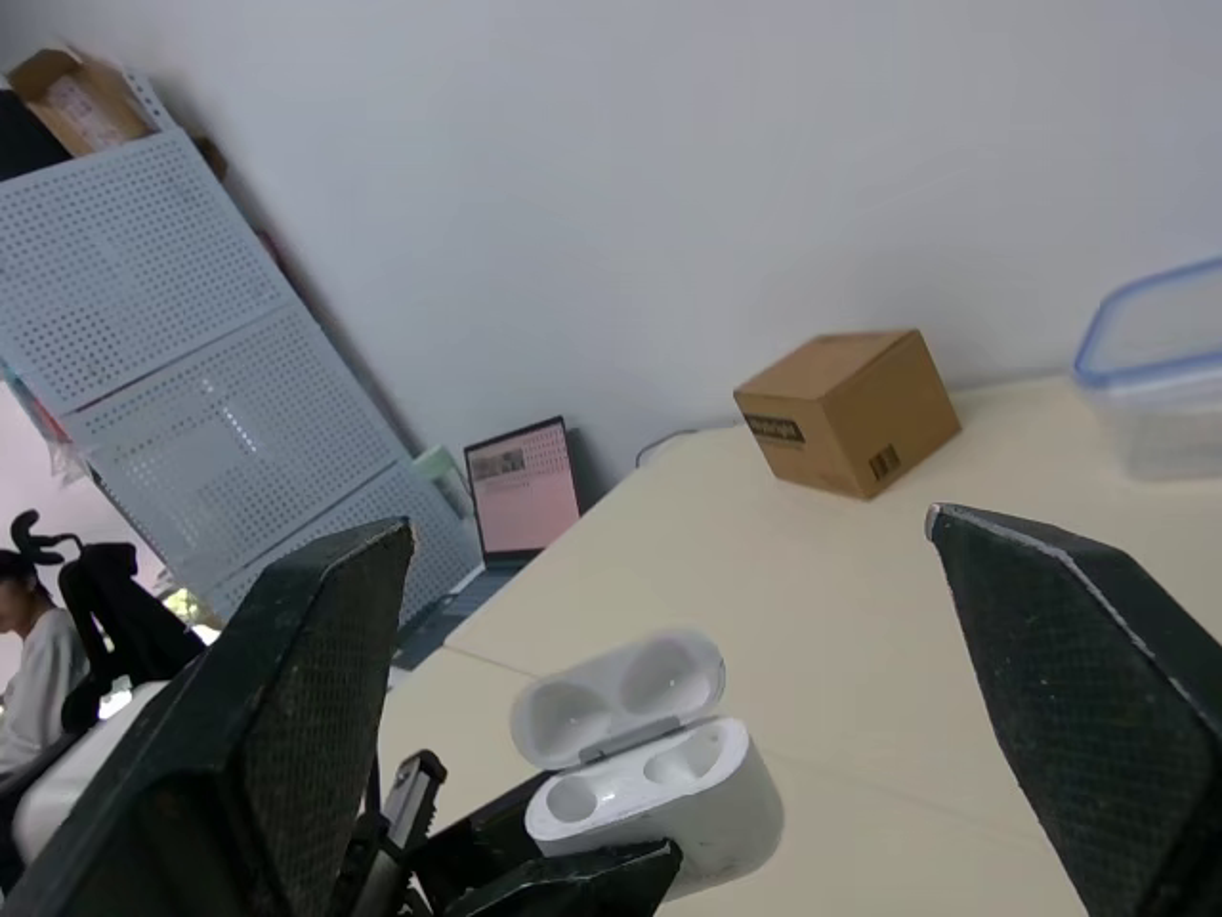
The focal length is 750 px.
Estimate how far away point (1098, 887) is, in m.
0.071
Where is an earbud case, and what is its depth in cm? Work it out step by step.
Pixel: (659, 784)
Edge pixels: (527, 825), (747, 733)
Apparent span = √((747 − 527)² + (825 − 733)²) = 238 px
Real span ≈ 5.1 cm
Depth = focal length × real span / apparent span = 750 × 5.1 / 238 = 16.1 cm
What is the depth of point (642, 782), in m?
0.150
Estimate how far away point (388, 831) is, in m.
0.199
